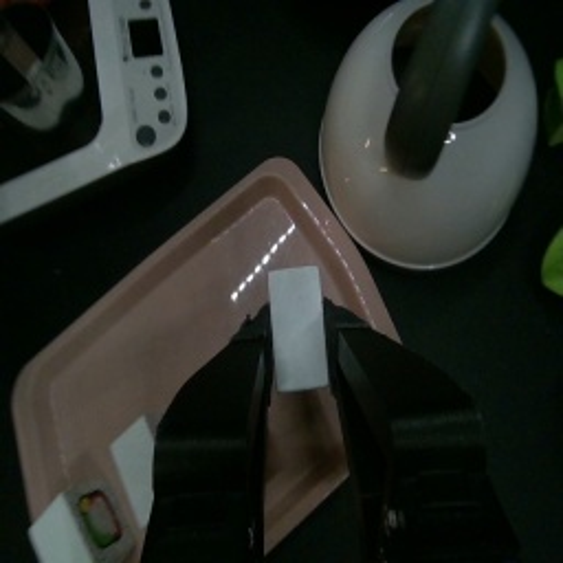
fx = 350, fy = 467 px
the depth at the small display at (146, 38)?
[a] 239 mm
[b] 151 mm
a
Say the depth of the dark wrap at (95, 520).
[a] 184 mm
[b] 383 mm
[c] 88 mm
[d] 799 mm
a
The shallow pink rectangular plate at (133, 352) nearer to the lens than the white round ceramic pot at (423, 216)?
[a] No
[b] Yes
a
